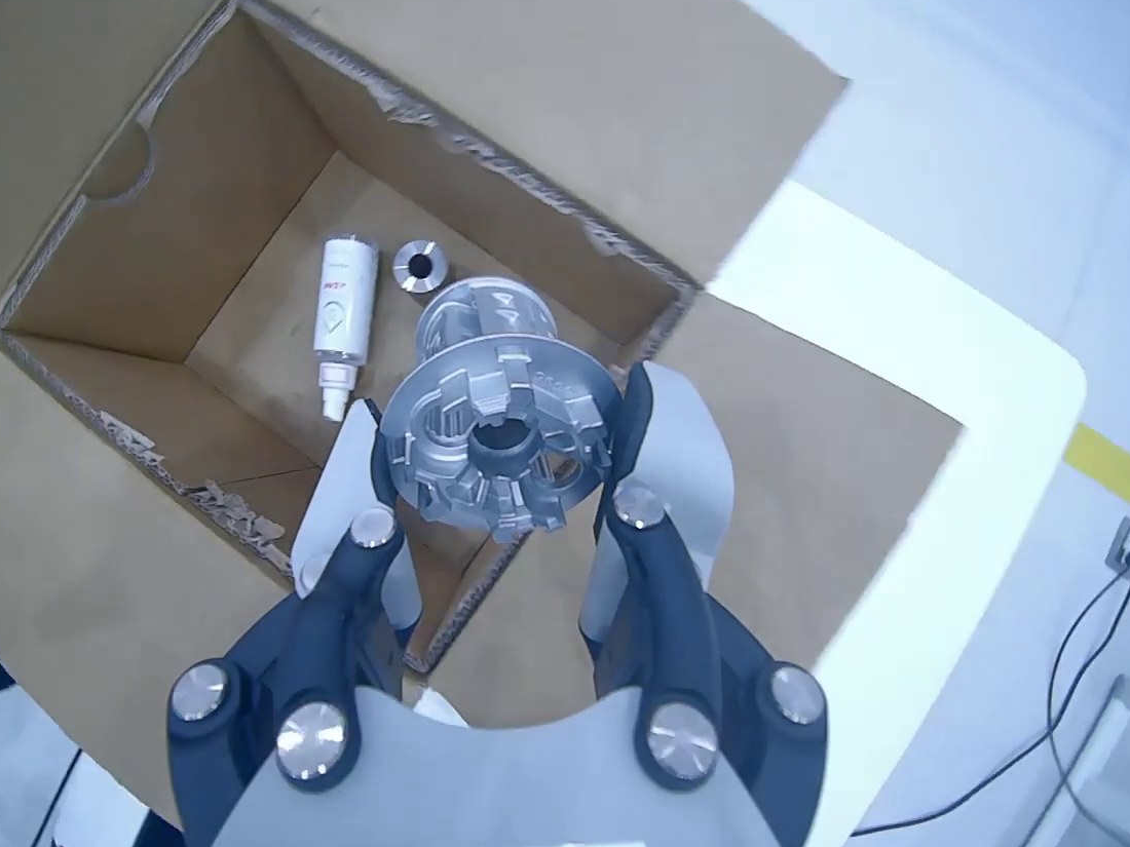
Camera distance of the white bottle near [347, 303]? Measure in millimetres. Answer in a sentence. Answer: The depth of the white bottle near [347, 303] is 370 mm.
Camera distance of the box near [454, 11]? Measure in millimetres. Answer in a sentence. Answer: The depth of the box near [454, 11] is 265 mm.
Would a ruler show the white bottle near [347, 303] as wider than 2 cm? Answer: yes
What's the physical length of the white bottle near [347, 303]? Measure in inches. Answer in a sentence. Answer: A ruler laid along the white bottle near [347, 303] would read about 5.4 in.
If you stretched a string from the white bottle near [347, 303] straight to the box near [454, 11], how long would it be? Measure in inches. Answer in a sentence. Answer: Between the white bottle near [347, 303] and the box near [454, 11], the distance is 7.9 in.
